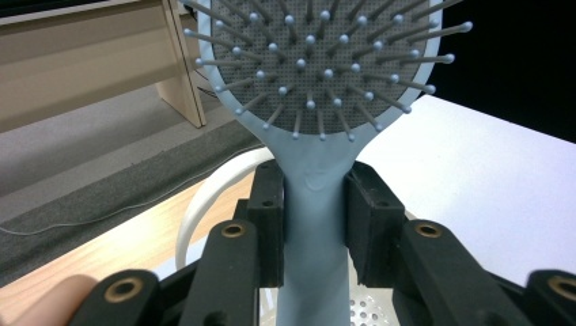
Question: Between pixel 352,243 and pixel 14,74, what's closest to the camera?
Answer: I'd say pixel 352,243.

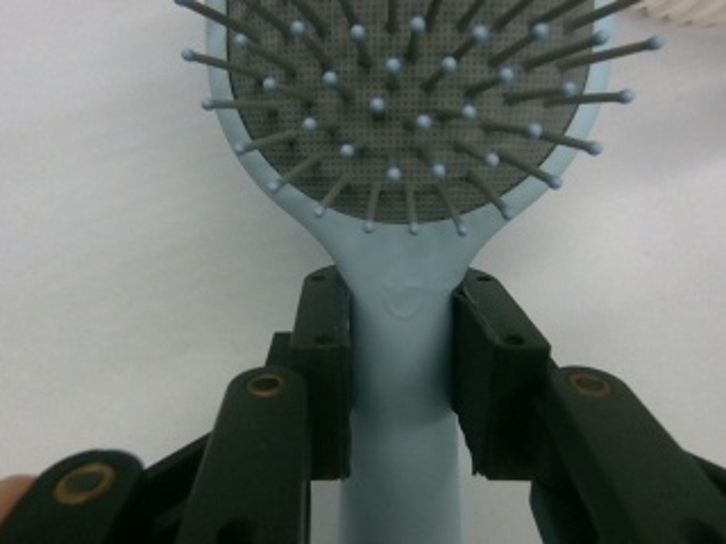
Question: Between pixel 543,137 and pixel 144,427, what's closest to the camera?
Answer: I'd say pixel 543,137.

